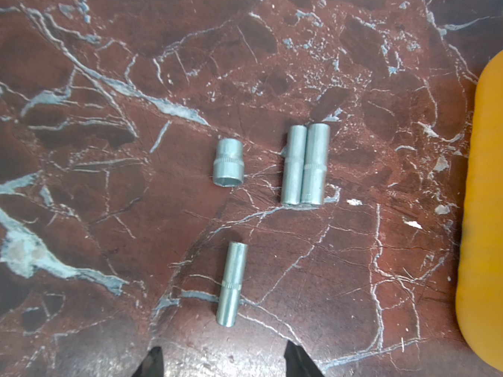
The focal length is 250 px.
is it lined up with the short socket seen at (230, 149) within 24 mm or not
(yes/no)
No
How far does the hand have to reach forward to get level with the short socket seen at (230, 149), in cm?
8.0 cm
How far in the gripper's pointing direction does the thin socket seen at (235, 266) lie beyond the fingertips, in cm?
5.5 cm
